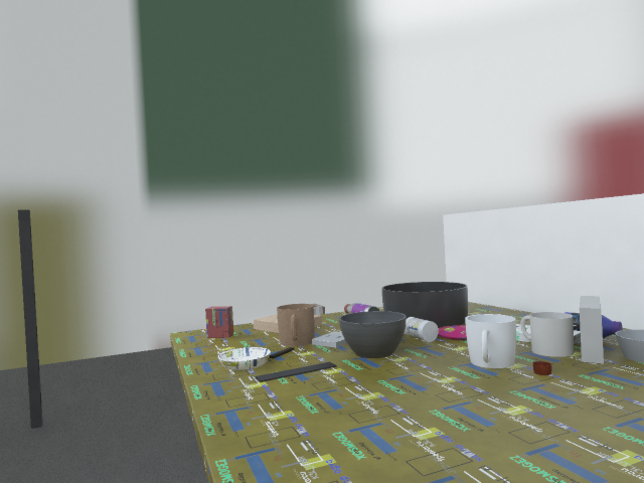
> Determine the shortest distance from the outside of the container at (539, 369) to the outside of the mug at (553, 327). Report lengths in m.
0.099
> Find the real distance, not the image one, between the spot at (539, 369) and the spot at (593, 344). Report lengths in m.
0.137
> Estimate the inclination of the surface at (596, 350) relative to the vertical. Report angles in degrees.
0
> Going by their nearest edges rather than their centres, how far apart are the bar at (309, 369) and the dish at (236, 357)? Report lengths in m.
0.055
